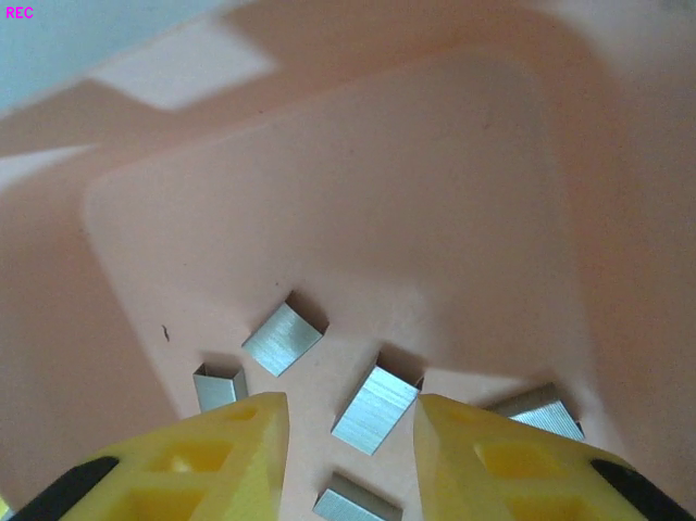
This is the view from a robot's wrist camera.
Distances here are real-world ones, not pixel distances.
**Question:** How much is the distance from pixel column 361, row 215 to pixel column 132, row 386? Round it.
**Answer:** My estimate is 8 centimeters.

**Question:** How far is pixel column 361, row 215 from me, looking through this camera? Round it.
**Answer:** Around 9 centimeters.

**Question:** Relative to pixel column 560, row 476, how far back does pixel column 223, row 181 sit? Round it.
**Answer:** Pixel column 223, row 181 is farther by 4 centimeters.

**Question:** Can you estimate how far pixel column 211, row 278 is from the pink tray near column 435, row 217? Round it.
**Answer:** Close to 6 centimeters.

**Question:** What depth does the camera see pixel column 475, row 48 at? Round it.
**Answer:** I'd say 7 centimeters.

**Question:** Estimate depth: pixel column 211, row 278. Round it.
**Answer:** Roughly 11 centimeters from the viewpoint.

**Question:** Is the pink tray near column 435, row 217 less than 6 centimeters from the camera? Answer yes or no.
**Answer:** no

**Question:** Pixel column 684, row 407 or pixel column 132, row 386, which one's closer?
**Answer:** pixel column 684, row 407

